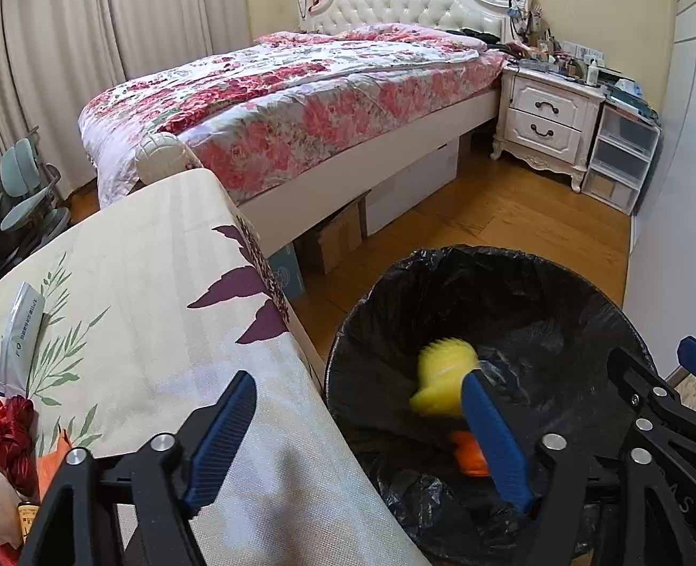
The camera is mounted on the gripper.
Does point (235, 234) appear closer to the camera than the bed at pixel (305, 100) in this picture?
yes
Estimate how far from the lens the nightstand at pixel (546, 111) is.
123.8 centimeters
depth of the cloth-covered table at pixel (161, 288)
19.5 centimeters
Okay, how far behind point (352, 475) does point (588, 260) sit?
92.5 centimeters
